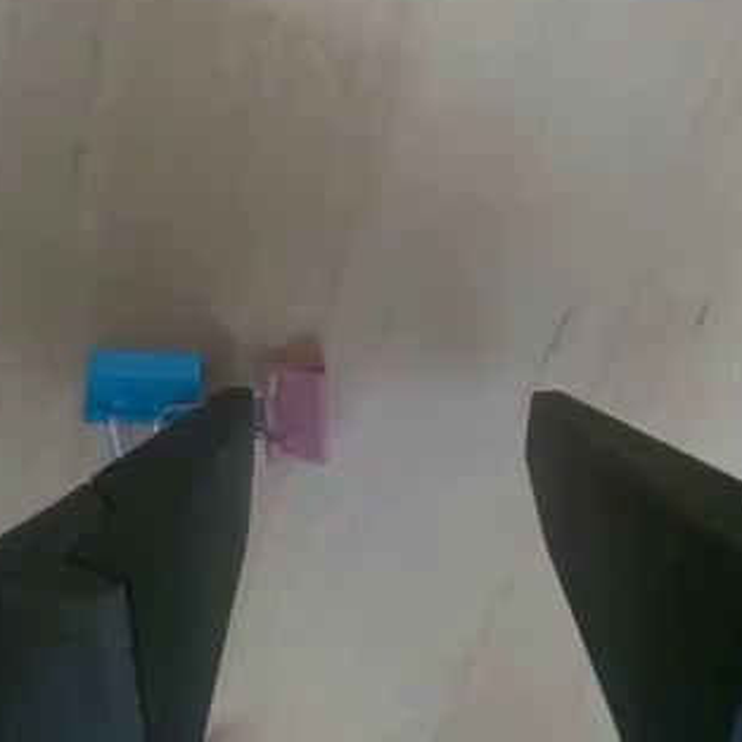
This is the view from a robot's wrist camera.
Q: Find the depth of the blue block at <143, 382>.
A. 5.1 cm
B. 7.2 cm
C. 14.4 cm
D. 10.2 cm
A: D
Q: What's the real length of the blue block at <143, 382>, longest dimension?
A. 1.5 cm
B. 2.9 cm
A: A
